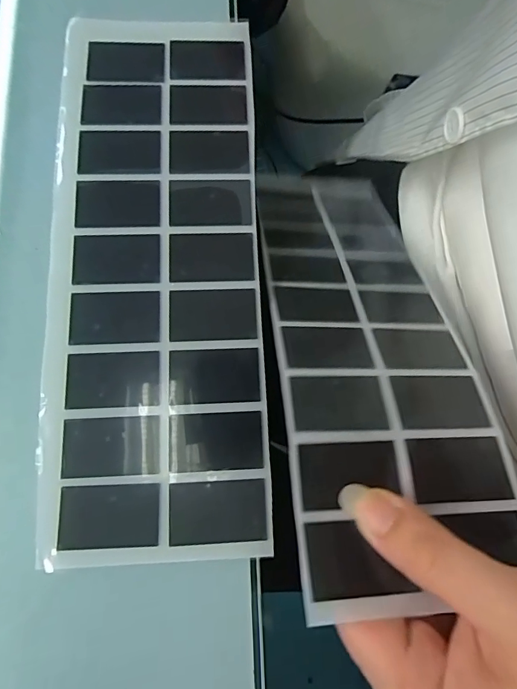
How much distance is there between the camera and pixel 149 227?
8.21 inches

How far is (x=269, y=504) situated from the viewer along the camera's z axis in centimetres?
18.5

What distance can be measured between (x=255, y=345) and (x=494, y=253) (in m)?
0.17

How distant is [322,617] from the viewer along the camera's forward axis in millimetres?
141

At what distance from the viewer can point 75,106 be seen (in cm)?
21.9

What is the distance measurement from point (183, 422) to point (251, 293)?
0.07 meters

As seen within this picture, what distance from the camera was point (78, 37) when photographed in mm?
230

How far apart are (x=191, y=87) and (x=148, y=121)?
0.03 metres

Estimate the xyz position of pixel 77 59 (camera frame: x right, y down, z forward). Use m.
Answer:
(-0.098, -0.153, 0.228)

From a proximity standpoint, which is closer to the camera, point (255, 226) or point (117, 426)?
point (117, 426)

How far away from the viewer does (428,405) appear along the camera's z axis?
0.33 metres

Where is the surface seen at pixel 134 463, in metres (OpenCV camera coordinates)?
(-0.053, 0.051, 0.185)

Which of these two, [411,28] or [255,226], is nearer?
[255,226]

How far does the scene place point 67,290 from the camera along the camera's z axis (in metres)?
0.20

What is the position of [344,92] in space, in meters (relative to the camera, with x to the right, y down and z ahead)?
(0.150, -0.442, 0.744)

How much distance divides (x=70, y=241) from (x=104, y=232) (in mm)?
16

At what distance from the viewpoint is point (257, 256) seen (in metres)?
0.21

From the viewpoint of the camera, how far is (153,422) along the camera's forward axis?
0.19 m

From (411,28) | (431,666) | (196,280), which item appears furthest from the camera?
(411,28)

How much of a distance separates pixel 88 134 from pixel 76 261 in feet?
0.23

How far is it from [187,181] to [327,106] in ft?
2.19

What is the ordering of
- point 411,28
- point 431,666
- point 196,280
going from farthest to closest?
1. point 411,28
2. point 196,280
3. point 431,666

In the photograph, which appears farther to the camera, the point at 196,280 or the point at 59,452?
the point at 196,280
